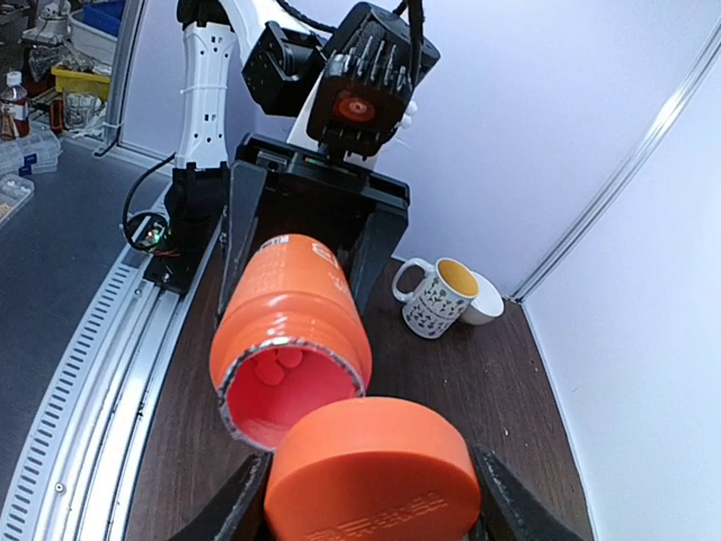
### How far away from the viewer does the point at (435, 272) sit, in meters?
0.594

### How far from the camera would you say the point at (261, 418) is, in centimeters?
10.7

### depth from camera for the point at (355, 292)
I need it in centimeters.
17.3

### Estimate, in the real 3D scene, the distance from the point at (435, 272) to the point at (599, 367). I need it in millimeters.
413

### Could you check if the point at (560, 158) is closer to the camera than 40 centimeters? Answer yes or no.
No.

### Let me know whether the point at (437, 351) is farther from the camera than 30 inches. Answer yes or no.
No.

